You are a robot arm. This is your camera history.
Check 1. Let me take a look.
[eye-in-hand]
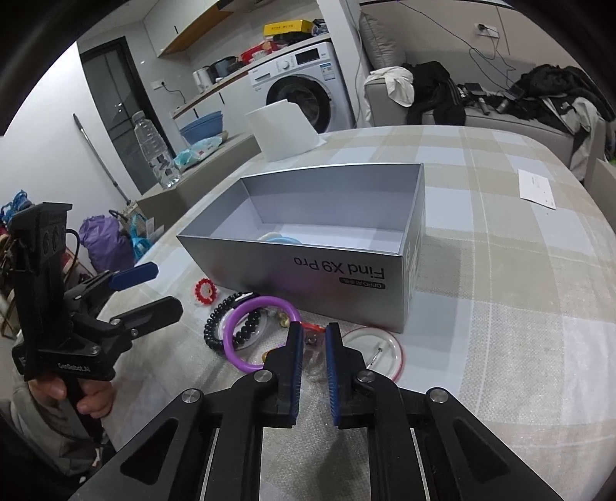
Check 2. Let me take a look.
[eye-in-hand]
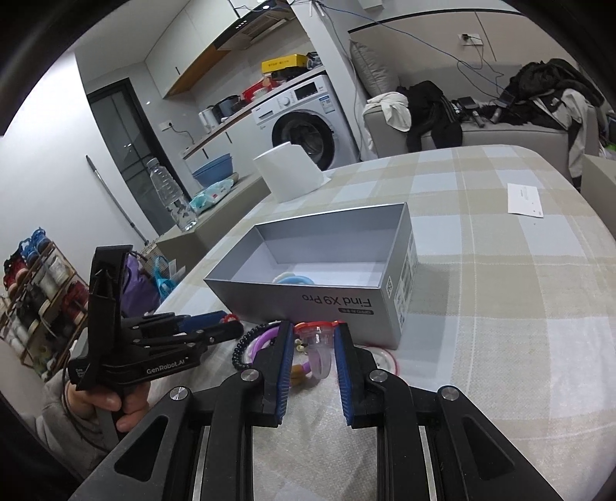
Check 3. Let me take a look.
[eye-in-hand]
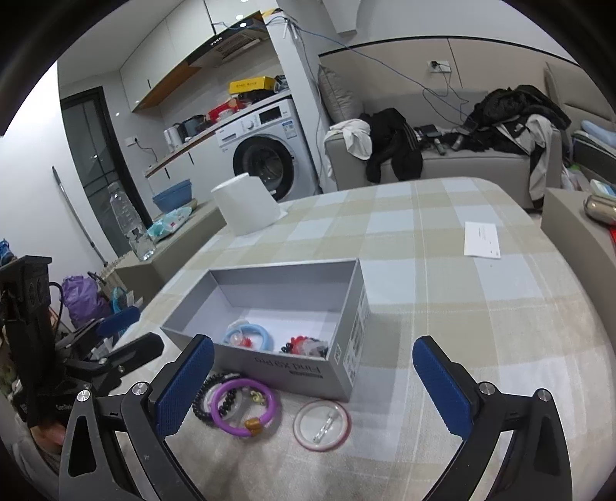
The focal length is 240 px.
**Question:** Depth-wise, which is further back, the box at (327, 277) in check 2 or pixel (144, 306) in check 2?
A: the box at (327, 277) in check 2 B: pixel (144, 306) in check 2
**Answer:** B: pixel (144, 306) in check 2

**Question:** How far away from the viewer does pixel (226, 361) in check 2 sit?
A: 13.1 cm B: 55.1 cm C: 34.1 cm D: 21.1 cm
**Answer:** D: 21.1 cm

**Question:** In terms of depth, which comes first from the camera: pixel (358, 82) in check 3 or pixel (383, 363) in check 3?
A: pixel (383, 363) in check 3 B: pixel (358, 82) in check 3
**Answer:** A: pixel (383, 363) in check 3

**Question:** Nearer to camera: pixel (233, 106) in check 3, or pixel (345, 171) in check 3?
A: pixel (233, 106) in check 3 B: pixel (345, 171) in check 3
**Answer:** B: pixel (345, 171) in check 3

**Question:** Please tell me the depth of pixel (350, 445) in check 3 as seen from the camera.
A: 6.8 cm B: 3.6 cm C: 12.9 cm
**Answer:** C: 12.9 cm

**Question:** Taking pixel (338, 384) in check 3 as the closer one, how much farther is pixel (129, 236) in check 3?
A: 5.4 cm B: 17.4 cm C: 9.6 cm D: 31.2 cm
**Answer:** D: 31.2 cm

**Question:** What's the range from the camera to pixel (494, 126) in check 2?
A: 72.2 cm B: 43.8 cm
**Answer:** A: 72.2 cm

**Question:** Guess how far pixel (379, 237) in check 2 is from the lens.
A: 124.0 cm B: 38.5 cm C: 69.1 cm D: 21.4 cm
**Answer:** D: 21.4 cm

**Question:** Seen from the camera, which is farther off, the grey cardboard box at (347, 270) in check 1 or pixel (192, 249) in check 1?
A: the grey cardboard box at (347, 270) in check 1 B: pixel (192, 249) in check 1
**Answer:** B: pixel (192, 249) in check 1

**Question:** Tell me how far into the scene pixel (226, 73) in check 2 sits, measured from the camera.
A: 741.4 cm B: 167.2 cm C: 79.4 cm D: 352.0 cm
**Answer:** B: 167.2 cm

